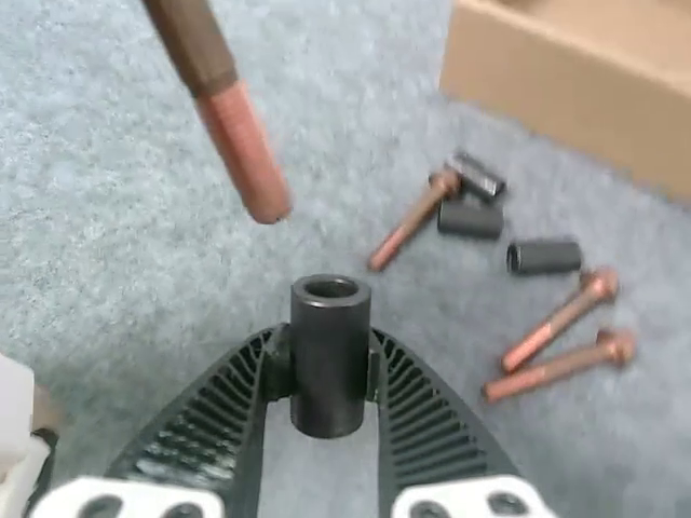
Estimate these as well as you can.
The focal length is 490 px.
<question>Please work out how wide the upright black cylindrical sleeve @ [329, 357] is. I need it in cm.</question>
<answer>1.9 cm</answer>
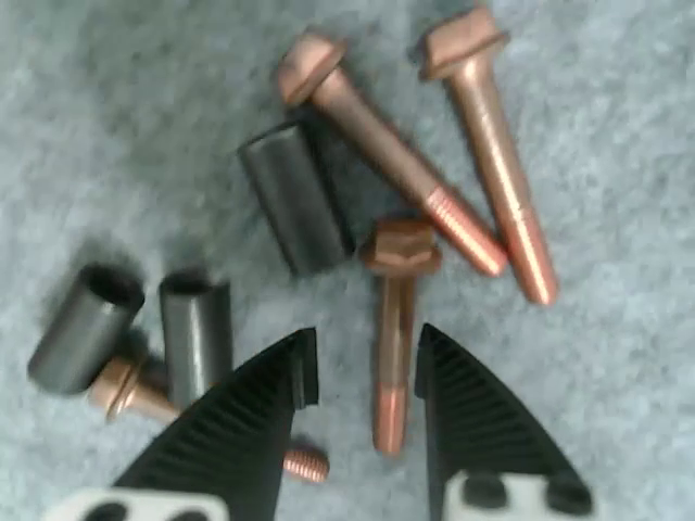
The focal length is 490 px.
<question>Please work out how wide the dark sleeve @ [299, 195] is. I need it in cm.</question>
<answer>1.7 cm</answer>
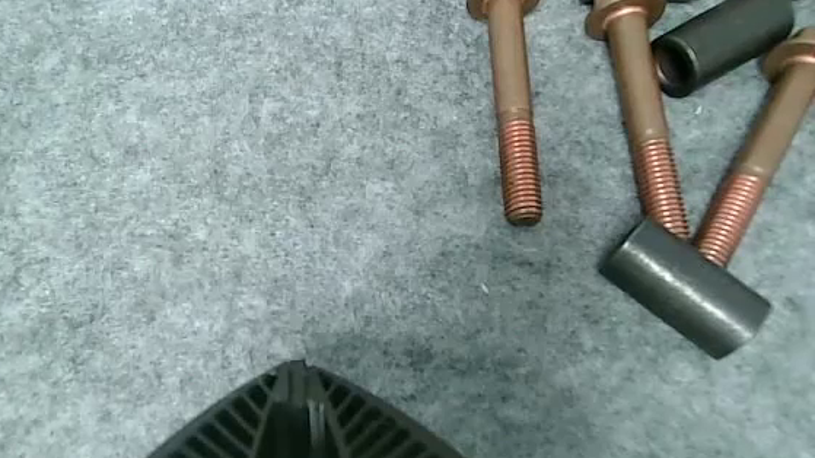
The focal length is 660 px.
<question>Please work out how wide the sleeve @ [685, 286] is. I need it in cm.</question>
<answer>1.7 cm</answer>
